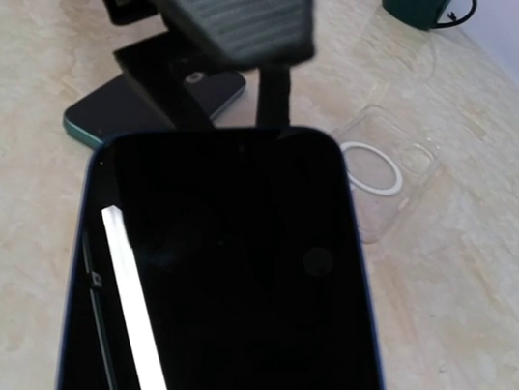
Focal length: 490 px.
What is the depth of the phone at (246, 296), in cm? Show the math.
Real span ≈ 6.9 cm
Opposite edges: (69, 296), (368, 296)
Span in the image = 368 - 69 = 299 px
Distance from the camera = focal length · real span / span in the image = 490 · 6.9 / 299 = 11.3 cm
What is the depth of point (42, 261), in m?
0.23
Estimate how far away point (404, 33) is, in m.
0.58
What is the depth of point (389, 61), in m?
0.50
